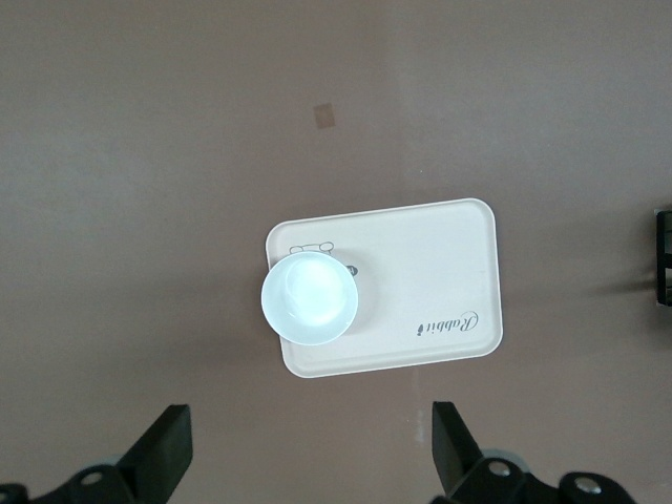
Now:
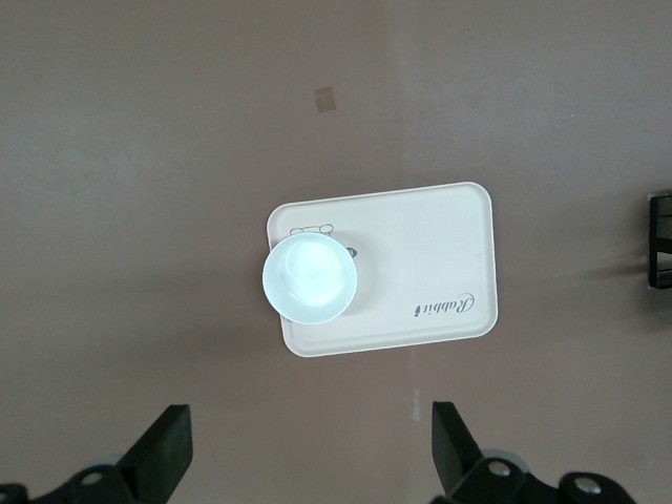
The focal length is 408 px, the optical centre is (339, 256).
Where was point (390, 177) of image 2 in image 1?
[391, 194]
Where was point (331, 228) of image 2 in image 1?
[331, 246]
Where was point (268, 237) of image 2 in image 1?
[267, 256]
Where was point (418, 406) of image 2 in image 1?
[421, 428]
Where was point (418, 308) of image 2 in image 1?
[421, 326]
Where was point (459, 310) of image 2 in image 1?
[463, 328]
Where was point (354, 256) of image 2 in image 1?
[355, 275]
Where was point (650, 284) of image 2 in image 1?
[659, 300]
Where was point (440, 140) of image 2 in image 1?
[442, 156]
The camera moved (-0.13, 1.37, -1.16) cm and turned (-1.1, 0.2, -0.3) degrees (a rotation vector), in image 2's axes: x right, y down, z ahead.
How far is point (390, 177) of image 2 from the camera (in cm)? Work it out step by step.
Match in image 1: (391, 194)
Lens distortion: small
With the camera's turn undone = (391, 194) rotated by (1.1, -0.2, 0.3) degrees = (390, 186)
Disparity in y = 186 - 177 = 9 px, too small to triangulate
Depth by eye ~ 55.2 cm
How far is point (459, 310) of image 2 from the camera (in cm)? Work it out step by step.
Match in image 1: (463, 328)
Lens distortion: small
With the camera's turn undone = (463, 328) rotated by (1.1, -0.2, 0.3) degrees = (461, 321)
Disparity in y = 321 - 310 = 11 px
Pixels from centre = 321 - 256 = 65 px
Depth = (focal length * move down - pixels from centre * move ahead) / disparity = (408 * 1.37 - 65 * (-1.16)) / 11 = (558.96 - (-75.4)) / 11 = 634.36 / 11 = 57.7 cm
